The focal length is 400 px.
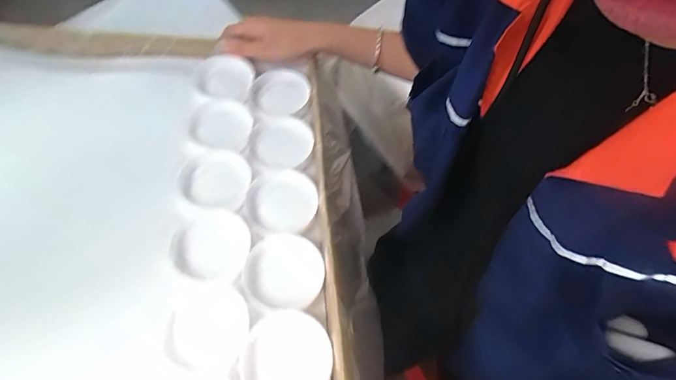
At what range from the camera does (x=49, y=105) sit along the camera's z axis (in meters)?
0.534

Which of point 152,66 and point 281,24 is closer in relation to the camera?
point 281,24

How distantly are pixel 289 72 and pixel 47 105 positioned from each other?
32.9 centimetres

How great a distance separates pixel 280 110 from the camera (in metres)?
0.510

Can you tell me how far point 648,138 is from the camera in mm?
192

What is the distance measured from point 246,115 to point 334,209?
205mm

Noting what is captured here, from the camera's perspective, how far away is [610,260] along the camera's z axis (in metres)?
0.244

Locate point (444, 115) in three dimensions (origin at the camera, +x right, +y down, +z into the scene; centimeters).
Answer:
(8.8, -6.1, 32.7)

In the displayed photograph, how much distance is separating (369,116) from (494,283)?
21.02 inches

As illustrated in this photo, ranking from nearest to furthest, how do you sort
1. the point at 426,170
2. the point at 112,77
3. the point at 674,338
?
the point at 674,338 → the point at 426,170 → the point at 112,77

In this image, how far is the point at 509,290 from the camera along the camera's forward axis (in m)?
0.340

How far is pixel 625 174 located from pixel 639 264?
0.235 ft

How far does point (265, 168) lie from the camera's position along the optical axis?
468 millimetres

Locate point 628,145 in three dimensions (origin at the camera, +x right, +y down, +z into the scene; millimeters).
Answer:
(147, -23, 201)

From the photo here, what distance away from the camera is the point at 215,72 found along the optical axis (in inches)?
21.06

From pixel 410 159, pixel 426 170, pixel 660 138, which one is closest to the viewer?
pixel 660 138

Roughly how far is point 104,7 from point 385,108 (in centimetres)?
85.9

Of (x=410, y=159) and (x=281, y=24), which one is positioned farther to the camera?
(x=410, y=159)

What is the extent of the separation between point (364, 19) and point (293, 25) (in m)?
0.424

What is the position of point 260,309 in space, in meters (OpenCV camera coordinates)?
(-0.071, 0.110, 0.364)

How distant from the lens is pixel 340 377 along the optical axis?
32.2 cm

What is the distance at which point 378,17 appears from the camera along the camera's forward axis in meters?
0.866

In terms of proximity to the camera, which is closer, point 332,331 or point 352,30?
point 332,331
